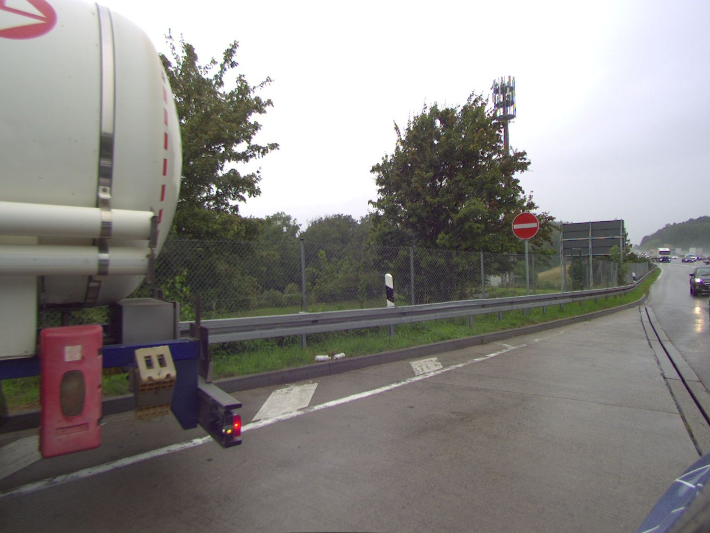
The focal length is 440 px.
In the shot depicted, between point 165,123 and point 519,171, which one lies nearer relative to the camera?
point 165,123

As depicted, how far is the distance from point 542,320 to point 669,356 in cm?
275

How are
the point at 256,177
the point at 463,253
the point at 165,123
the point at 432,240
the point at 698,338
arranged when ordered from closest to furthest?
the point at 165,123 < the point at 698,338 < the point at 256,177 < the point at 463,253 < the point at 432,240

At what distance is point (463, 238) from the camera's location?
18.9 m

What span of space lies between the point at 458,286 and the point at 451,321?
11136 mm

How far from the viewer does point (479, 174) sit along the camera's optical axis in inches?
813

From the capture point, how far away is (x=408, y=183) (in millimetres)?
19733

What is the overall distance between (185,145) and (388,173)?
725 inches

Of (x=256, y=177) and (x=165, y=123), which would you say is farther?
(x=256, y=177)

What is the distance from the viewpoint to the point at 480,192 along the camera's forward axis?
18686 millimetres

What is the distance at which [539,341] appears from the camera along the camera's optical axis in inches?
360

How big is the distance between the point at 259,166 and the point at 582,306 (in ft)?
36.9

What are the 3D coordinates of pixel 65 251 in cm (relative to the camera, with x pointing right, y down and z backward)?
(-146, -8, -217)

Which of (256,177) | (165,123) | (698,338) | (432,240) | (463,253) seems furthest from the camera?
(432,240)

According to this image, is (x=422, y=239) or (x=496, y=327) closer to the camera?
(x=496, y=327)

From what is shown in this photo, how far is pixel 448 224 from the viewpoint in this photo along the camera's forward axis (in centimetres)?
1977

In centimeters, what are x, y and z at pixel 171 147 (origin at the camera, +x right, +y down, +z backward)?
(-118, -73, -277)

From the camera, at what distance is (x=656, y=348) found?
8.48 metres

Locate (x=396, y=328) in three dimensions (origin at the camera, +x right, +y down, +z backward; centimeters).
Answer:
(84, 121, -895)

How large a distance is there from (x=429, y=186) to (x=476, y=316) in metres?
11.0

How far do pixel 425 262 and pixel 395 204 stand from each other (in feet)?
9.93

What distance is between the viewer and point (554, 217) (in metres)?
19.6

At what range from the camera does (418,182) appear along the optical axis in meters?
17.9
